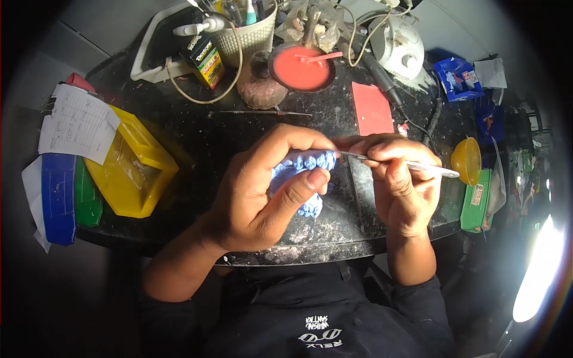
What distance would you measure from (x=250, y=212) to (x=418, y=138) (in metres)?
0.357

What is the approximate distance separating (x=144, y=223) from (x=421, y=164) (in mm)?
396

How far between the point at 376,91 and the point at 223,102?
0.271 meters

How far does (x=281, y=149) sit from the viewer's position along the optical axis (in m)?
0.124

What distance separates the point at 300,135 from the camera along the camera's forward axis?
4.84 inches

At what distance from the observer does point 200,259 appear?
0.584ft

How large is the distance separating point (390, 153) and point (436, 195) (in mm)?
84

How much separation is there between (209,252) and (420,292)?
37.1 centimetres

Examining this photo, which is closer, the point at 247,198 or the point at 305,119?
the point at 247,198

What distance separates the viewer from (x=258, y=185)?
5.03 inches

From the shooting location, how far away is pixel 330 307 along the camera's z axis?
25.8 cm

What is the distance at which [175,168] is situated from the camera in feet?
0.776

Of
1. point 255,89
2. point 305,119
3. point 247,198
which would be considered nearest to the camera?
point 247,198

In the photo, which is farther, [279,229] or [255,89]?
[255,89]

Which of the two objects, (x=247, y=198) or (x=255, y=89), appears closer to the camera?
(x=247, y=198)

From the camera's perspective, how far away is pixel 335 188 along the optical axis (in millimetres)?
282

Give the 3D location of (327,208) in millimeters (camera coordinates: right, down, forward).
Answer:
(70, 32, 284)

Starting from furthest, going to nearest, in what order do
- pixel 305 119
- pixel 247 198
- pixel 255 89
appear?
pixel 305 119
pixel 255 89
pixel 247 198

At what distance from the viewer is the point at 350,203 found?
0.286 metres

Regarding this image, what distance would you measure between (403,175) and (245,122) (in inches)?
9.00

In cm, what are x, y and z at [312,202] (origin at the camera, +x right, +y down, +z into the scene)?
(2.6, 1.2, 16.3)

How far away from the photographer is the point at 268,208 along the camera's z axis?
142mm

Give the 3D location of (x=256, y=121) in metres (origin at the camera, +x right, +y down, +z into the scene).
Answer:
(-0.041, -0.103, 0.266)
